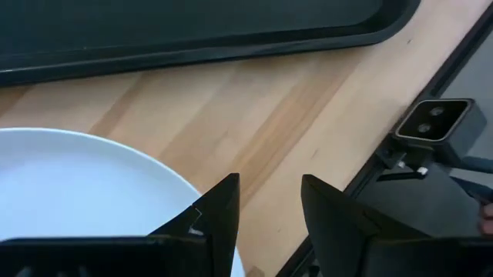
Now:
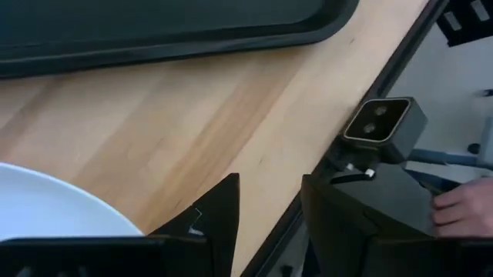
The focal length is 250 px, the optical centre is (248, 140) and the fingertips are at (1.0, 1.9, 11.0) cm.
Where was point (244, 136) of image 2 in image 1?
[301, 130]
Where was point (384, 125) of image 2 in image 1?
[439, 125]
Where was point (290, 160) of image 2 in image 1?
[340, 155]
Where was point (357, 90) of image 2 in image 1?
[410, 90]
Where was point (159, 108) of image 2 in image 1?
[228, 102]
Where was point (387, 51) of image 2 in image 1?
[445, 50]
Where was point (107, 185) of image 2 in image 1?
[183, 166]
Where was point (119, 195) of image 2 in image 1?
[192, 174]
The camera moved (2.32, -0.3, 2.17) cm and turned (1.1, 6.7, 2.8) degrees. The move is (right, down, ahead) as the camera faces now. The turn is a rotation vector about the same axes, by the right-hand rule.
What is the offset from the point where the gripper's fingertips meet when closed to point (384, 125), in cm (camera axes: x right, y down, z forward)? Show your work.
In image 1: (439, 125)
Lens distortion: small, but the point shifts too little to triangulate reliably
Depth ~ 19.0 cm
Right of the camera = (x - centre x) * depth / focal length = (384 - 248) * 19.0 / 250 = 10.3 cm
Down from the camera = (y - centre y) * depth / focal length = (125 - 140) * 19.0 / 250 = -1.1 cm
From the fingertips = (right, down, depth) - fingertips = (10.3, -1.1, 19.0) - (1.0, 1.9, 11.0) = (9.3, -3.0, 8.0) cm
Would the fingertips close on that exact spot? no
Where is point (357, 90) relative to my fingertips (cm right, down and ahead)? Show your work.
In image 1: (410, 90)
Lens distortion: small, but the point shifts too little to triangulate reliably
Depth ~ 23.3 cm
Right of the camera = (x - centre x) * depth / focal length = (357 - 248) * 23.3 / 250 = 10.2 cm
Down from the camera = (y - centre y) * depth / focal length = (90 - 140) * 23.3 / 250 = -4.7 cm
From the fingertips = (right, down, depth) - fingertips = (10.2, -4.7, 23.3) - (1.0, 1.9, 11.0) = (9.2, -6.6, 12.3) cm
Would the fingertips close on that exact spot? no
